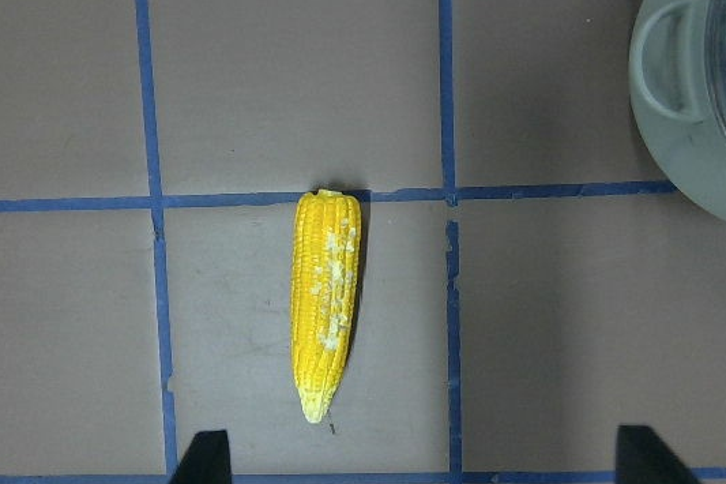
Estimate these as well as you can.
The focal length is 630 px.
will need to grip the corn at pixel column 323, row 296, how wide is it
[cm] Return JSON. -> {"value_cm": 4.9}
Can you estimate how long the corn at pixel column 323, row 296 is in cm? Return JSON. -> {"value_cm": 18.4}
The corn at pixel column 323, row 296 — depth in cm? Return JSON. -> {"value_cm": 46.7}
